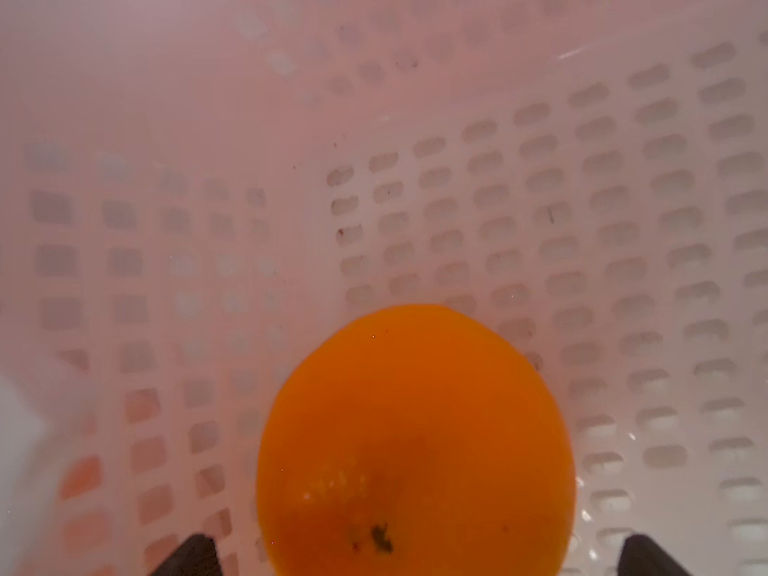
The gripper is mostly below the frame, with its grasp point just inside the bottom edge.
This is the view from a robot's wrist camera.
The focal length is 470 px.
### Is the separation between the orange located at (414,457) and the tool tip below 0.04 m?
yep

